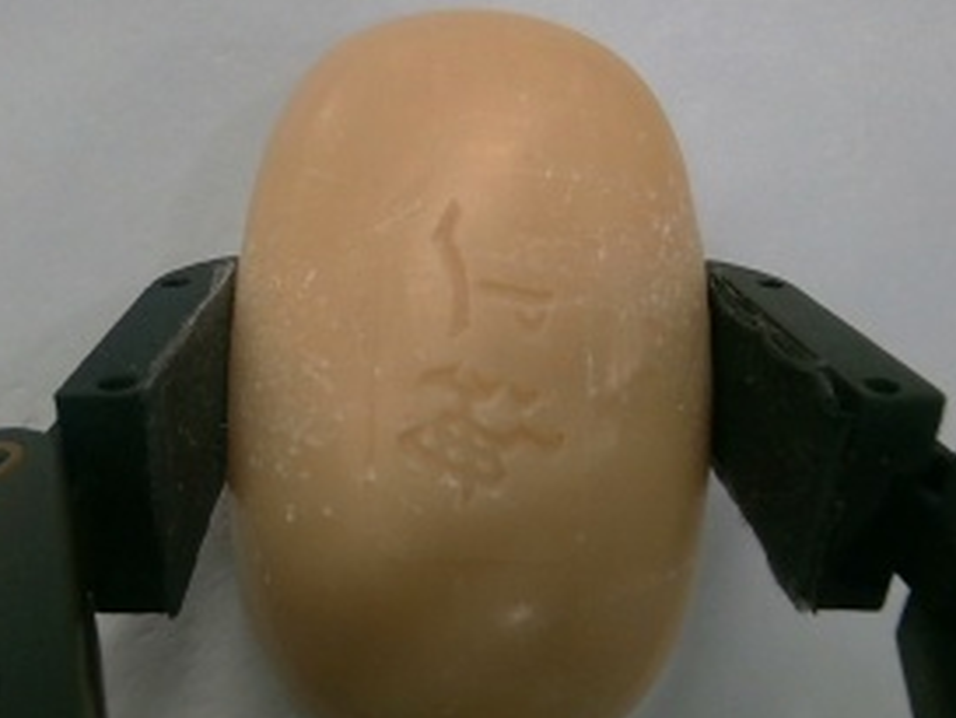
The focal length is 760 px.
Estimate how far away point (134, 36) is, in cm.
11.7
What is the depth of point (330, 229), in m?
0.088
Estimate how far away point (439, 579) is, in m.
0.079
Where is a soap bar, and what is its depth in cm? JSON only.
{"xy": [470, 341], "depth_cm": 8.1}
